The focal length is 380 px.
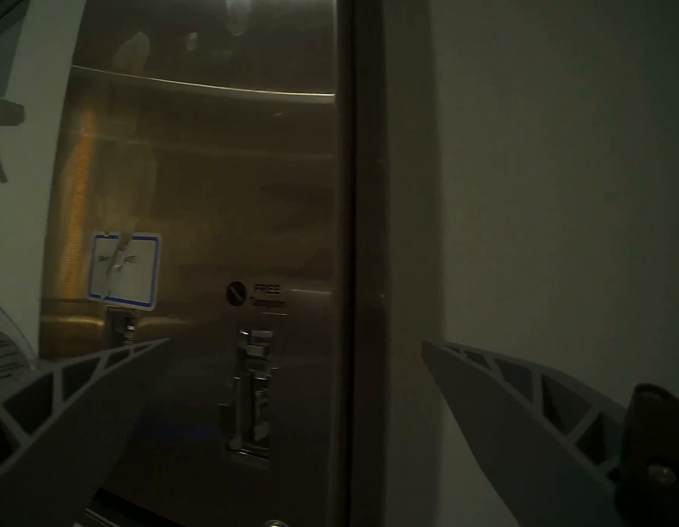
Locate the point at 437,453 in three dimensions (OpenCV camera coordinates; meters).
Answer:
(0.066, 0.125, 0.245)

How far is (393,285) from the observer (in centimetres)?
26.2

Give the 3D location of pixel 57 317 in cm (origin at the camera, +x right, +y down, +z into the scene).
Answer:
(-25.8, 5.2, 30.3)

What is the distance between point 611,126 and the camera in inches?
8.82

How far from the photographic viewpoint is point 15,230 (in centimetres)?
43.2

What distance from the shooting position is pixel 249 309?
234 mm

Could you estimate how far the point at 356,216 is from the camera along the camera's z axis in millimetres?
239

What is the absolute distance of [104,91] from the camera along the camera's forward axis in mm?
303

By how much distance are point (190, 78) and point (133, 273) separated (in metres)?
0.160

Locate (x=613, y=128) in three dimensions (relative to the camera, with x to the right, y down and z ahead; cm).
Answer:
(17.8, -8.5, 22.4)

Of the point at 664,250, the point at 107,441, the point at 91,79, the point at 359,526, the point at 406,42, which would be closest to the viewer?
the point at 107,441

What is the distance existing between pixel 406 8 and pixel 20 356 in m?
0.361

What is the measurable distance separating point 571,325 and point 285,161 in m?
0.205

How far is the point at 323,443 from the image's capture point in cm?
21.4

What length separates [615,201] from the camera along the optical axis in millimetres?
222

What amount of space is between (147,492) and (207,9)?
38.4 centimetres

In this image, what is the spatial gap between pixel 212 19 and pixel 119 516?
1.350ft

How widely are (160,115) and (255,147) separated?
0.333 ft

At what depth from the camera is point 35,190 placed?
419mm

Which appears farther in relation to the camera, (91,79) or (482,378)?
(91,79)

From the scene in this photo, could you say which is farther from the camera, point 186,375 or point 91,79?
point 91,79

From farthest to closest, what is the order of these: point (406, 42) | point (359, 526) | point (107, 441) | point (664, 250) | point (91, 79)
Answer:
point (91, 79)
point (406, 42)
point (359, 526)
point (664, 250)
point (107, 441)

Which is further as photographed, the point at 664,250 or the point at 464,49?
the point at 464,49
